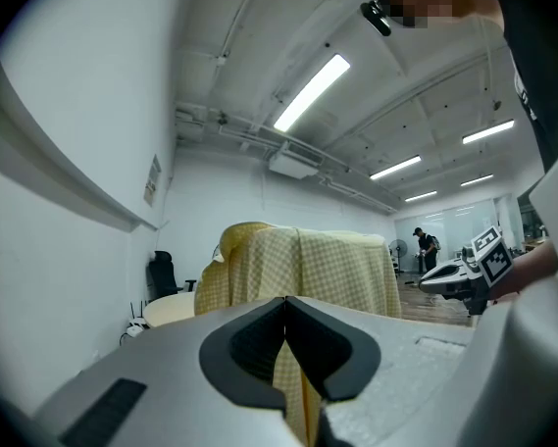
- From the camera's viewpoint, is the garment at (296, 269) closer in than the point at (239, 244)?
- Yes
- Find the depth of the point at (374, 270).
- I'd say 17.7 centimetres.
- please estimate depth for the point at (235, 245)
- The point at (235, 245) sits about 20.3 centimetres away.
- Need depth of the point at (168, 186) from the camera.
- 215.6 centimetres from the camera.
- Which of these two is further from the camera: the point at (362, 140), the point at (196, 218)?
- The more distant is the point at (362, 140).
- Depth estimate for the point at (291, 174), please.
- About 328.3 centimetres.
